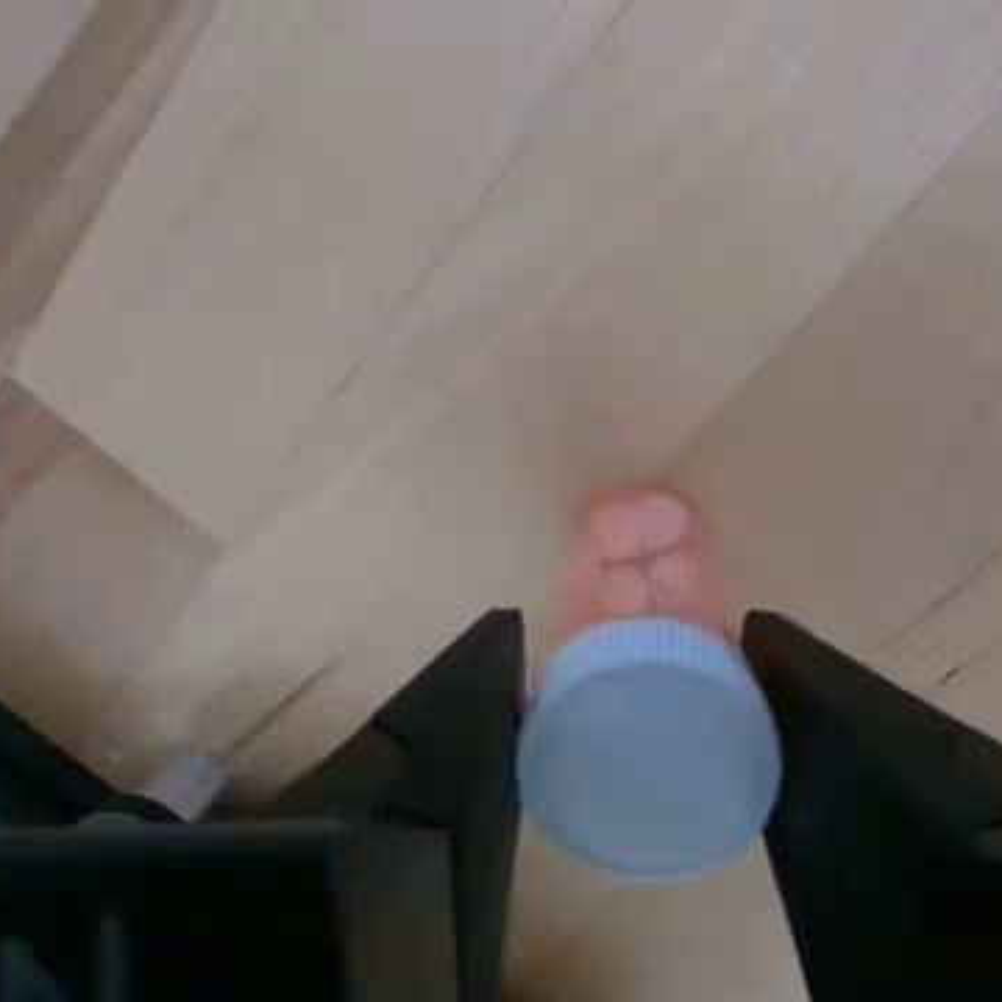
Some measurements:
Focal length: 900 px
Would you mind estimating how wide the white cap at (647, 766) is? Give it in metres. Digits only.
0.026
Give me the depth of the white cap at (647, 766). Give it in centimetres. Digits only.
8.9
